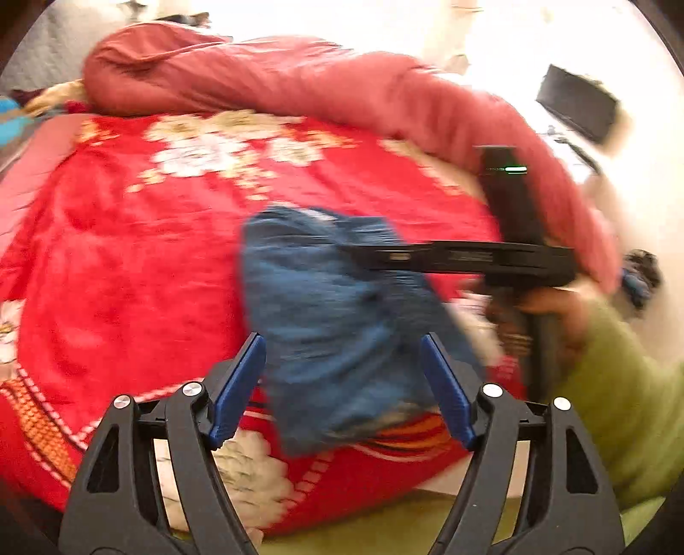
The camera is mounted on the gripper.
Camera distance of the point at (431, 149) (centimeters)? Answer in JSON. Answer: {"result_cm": 71.0}
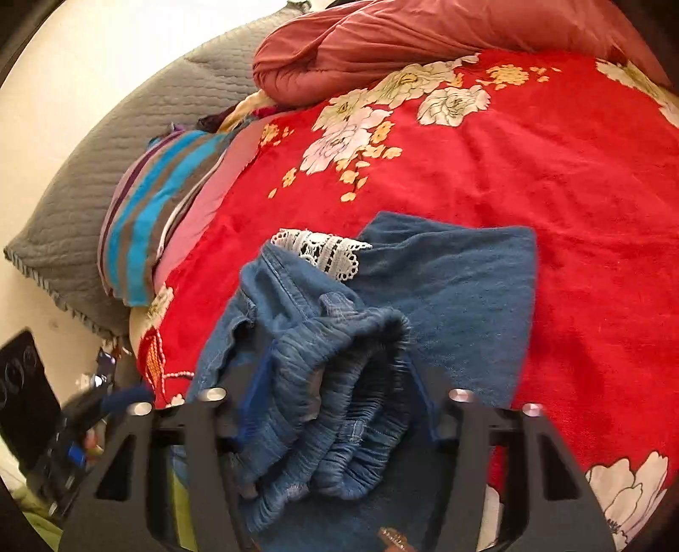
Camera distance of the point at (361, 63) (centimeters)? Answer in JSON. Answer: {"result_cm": 44.0}
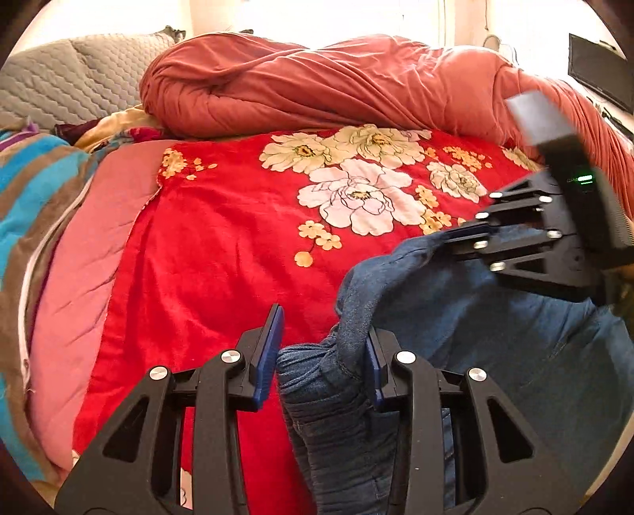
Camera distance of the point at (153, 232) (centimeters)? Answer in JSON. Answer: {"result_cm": 25.6}
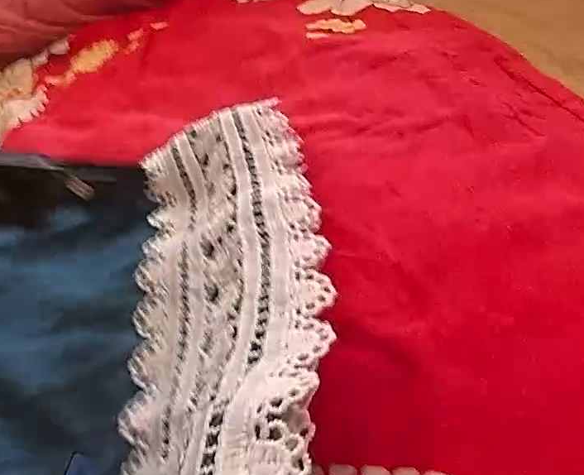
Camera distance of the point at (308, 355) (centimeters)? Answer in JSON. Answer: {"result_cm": 11.4}
